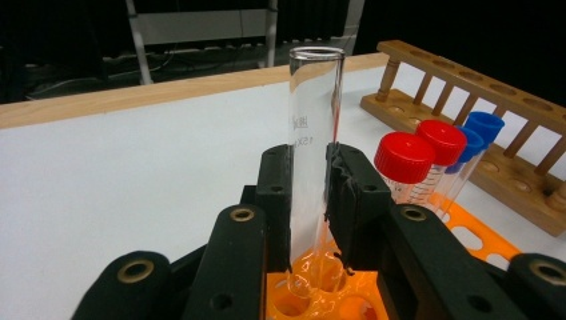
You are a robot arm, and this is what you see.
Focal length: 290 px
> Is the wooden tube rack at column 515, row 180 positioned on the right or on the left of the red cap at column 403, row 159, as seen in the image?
Right
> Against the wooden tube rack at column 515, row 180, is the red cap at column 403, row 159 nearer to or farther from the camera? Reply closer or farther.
Closer
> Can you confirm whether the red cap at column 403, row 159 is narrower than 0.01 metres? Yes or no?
No
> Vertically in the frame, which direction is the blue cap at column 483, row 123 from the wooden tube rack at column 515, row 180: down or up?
Up
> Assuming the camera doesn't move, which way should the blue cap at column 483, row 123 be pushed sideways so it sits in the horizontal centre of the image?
Left
